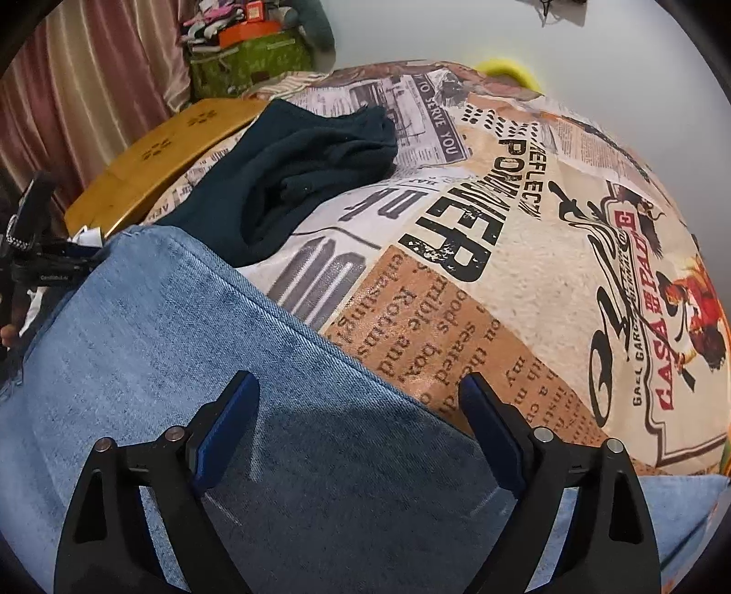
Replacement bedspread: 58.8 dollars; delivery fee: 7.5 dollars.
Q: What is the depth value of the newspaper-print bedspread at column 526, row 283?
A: ~13.0 centimeters
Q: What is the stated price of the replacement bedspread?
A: 58.8 dollars
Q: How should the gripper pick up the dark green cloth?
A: Pinch a raised fold gently and lift slowly.
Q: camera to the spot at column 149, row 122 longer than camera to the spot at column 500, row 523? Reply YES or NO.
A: YES
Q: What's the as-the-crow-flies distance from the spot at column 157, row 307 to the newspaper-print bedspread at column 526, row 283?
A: ~18.8 centimeters
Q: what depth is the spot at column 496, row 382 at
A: ~11.3 centimeters
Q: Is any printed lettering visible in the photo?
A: Yes, there is.
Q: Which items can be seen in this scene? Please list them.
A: Blue denim fabric, dark folded cloth, printed bedspread, striped curtain, wooden panel, gripper fingers
